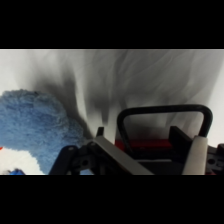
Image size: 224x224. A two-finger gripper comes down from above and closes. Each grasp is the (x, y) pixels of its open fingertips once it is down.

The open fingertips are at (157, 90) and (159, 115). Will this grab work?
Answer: Yes

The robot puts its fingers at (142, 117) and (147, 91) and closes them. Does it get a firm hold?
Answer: Yes

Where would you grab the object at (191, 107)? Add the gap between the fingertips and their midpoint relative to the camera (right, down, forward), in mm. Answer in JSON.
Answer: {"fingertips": [[157, 115], [158, 92]], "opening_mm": 31, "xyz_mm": [57, -12, 150]}

